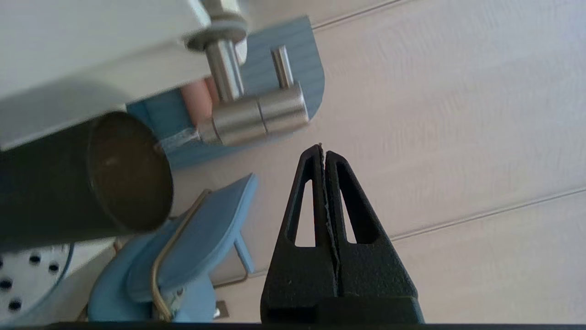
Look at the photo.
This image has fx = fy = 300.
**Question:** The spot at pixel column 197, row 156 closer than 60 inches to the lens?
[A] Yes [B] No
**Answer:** [A]

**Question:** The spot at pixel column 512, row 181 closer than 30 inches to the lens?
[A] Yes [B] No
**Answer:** [B]

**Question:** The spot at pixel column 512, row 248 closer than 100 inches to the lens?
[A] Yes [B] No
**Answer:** [A]

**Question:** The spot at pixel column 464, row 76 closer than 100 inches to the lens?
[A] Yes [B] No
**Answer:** [A]

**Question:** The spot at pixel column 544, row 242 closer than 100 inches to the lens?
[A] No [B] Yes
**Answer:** [B]

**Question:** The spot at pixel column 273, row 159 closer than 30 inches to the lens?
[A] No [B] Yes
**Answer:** [A]

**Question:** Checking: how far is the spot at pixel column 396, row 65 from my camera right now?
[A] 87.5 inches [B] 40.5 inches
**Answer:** [B]

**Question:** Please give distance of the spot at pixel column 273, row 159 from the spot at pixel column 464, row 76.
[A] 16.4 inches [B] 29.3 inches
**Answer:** [B]

